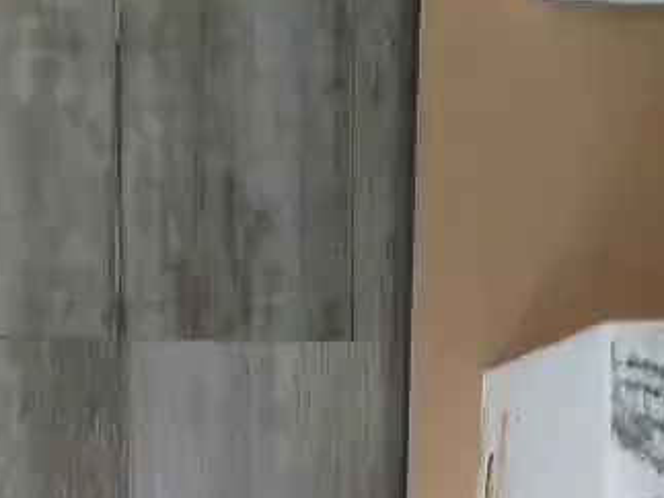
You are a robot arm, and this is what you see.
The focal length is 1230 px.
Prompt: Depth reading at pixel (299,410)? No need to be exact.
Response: I'd estimate 450 mm.

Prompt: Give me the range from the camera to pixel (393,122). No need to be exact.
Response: It's 471 mm away.

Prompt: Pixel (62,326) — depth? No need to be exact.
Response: Pixel (62,326) sits about 454 mm away.

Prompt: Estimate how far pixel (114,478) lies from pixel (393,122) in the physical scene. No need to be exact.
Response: 168 mm

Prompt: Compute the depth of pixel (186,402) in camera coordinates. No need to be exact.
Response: Pixel (186,402) sits about 450 mm away.

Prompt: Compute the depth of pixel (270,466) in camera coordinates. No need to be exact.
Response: Depth: 446 mm.

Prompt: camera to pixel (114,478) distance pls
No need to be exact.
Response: I'd say 445 mm.

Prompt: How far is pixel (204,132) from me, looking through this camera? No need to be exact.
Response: About 468 mm from the camera.

